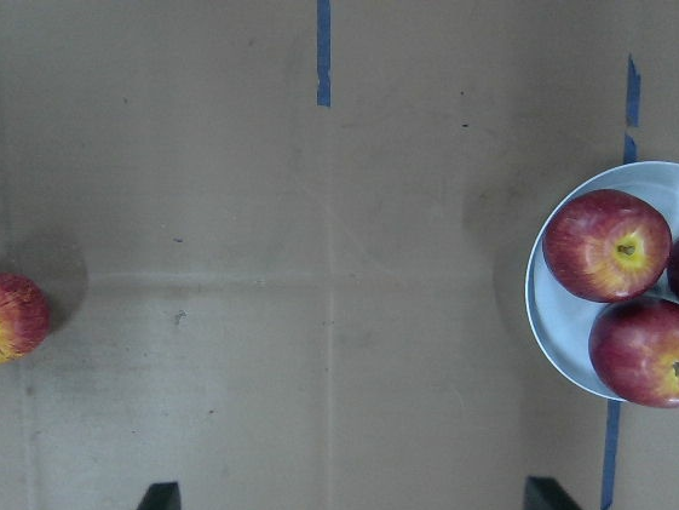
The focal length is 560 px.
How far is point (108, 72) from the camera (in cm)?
42.5
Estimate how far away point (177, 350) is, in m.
0.452
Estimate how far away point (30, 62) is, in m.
0.424
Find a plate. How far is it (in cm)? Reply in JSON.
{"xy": [562, 317], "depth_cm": 44.1}
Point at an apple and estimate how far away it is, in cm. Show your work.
Pixel: (608, 241)
Opposite edges: (581, 296), (631, 195)
Size in the image = sqrt((631 - 581)^2 + (296 - 195)^2) = 113 px
Real size ≈ 7.5 cm
Depth = focal length * real size / size in the image = 560 * 7.5 / 113 = 37.2 cm
